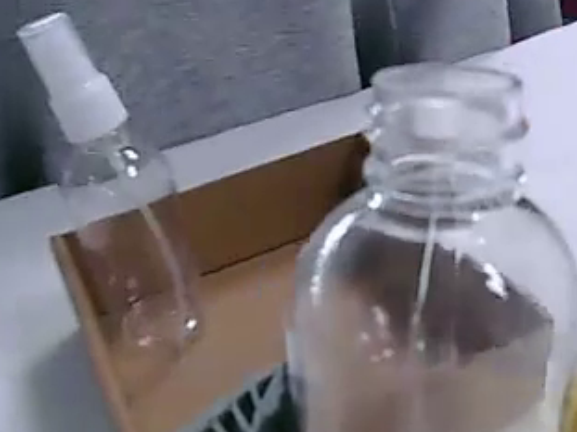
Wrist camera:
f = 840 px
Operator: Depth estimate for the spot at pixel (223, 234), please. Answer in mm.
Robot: Approximately 451 millimetres.
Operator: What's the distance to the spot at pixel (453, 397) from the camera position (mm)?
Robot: About 111 millimetres.
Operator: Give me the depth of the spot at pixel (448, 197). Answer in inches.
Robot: Depth: 4 inches.
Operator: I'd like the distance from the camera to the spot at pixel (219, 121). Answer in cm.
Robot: Depth: 59 centimetres.
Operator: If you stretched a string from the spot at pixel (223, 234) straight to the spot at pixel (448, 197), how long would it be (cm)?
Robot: That's roughly 34 centimetres.
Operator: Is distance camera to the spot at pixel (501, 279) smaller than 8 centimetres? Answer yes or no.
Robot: no
